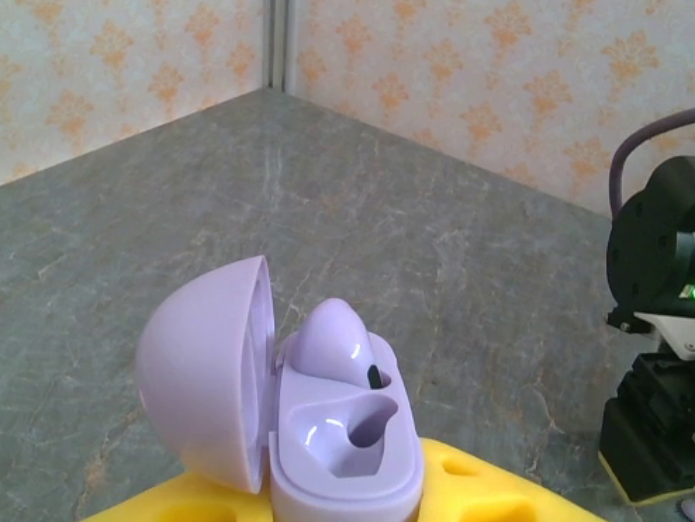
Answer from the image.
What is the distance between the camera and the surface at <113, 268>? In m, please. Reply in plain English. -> Along the camera's viewing axis, the surface at <113, 268> is 0.478 meters out.
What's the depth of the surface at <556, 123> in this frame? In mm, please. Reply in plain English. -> The depth of the surface at <556, 123> is 686 millimeters.
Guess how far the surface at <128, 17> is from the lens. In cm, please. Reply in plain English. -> The surface at <128, 17> is at a depth of 63.8 centimeters.
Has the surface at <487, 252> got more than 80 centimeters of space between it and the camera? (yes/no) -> no
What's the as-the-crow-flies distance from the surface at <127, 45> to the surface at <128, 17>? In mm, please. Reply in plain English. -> As the crow flies, the surface at <127, 45> to the surface at <128, 17> is 31 millimeters.
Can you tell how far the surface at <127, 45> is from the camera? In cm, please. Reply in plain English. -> In this image, the depth of the surface at <127, 45> is roughly 65.3 centimeters.
